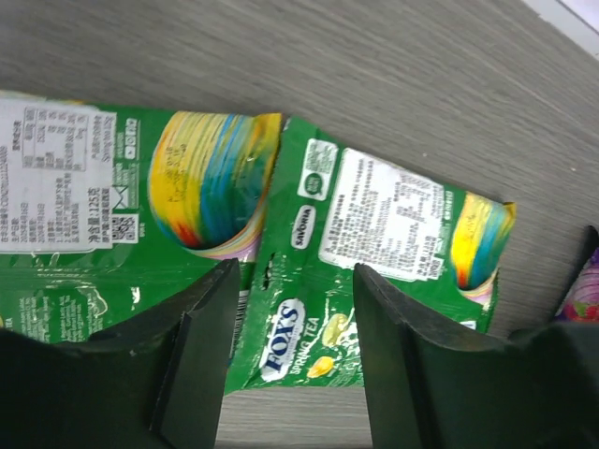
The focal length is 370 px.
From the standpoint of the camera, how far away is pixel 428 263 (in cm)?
19.7

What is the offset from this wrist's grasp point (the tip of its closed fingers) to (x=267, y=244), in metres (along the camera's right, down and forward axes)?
(-0.013, -0.008, 0.020)

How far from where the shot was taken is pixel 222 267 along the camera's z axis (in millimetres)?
134

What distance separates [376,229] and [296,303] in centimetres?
5.4

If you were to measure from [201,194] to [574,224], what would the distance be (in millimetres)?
280

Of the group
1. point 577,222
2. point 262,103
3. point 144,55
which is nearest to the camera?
point 144,55

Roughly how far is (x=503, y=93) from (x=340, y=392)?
21.5 centimetres

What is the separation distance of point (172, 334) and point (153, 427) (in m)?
0.017

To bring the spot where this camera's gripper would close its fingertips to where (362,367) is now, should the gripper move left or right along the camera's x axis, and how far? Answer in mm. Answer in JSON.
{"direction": "right", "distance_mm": 22}

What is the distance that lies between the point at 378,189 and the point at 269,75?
0.253ft

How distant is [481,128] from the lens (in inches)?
8.95

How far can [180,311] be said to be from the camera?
0.090m

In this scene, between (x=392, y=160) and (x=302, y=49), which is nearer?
(x=302, y=49)

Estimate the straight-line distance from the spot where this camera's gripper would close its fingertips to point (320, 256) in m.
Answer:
0.032

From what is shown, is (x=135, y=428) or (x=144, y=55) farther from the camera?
(x=144, y=55)

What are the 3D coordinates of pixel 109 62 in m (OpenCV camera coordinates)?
(-0.080, -0.069, 0.153)

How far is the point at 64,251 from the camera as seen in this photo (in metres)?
0.141

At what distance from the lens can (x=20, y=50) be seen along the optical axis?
0.142 meters

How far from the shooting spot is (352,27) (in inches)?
7.30

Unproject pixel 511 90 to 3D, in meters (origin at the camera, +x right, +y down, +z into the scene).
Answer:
(0.133, -0.086, 0.229)

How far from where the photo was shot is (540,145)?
0.248 m

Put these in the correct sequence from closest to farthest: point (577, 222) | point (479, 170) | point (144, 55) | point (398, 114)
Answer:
point (144, 55) < point (398, 114) < point (479, 170) < point (577, 222)

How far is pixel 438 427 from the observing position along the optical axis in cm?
6.2

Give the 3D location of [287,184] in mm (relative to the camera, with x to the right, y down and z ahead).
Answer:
(-6, -19, 171)

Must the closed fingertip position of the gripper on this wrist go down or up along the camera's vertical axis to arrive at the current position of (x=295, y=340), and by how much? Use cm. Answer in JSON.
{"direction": "down", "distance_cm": 4.0}

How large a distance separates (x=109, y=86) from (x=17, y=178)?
52 mm

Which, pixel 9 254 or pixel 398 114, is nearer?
pixel 9 254
